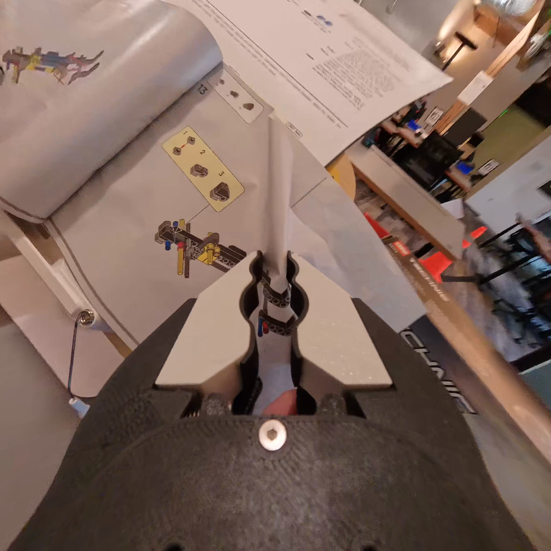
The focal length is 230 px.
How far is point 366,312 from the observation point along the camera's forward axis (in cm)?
8.8

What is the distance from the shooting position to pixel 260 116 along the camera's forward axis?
17.4 centimetres

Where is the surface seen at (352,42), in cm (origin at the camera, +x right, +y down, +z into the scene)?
(7.7, -23.3, 23.1)

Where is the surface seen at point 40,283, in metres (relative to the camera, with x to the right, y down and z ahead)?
(-0.315, 0.011, 0.310)

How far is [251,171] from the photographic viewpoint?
17.0cm

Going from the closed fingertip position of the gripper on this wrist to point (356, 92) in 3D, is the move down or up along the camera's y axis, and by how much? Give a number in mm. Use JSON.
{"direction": "up", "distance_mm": 143}

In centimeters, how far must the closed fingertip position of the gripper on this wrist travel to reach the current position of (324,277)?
5.3

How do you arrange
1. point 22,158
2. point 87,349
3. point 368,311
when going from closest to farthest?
point 368,311
point 22,158
point 87,349

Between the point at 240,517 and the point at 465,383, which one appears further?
the point at 465,383

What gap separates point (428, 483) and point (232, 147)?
0.196 metres

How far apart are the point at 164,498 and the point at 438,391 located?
6.7cm

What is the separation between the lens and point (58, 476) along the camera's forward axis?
0.153 ft

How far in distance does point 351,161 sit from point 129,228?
4.682ft

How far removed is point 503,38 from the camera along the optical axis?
189.57 inches

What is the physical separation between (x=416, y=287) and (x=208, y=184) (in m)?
0.220

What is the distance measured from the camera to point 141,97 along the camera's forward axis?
6.60 inches

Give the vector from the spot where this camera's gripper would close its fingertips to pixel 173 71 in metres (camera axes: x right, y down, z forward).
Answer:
(-0.075, -0.134, 0.016)

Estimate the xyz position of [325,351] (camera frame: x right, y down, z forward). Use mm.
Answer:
(16, 24, 72)

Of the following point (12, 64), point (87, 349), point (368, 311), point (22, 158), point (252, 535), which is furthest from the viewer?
point (87, 349)

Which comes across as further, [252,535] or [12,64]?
[12,64]

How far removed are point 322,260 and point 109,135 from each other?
0.181m

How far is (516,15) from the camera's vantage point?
12.203ft

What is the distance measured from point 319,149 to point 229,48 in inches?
4.64

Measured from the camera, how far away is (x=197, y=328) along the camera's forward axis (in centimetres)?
8.0

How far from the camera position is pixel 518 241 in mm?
3895

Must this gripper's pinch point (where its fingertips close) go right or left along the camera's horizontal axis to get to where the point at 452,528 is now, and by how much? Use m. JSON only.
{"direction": "right", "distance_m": 0.029}

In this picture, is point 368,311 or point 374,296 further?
point 374,296
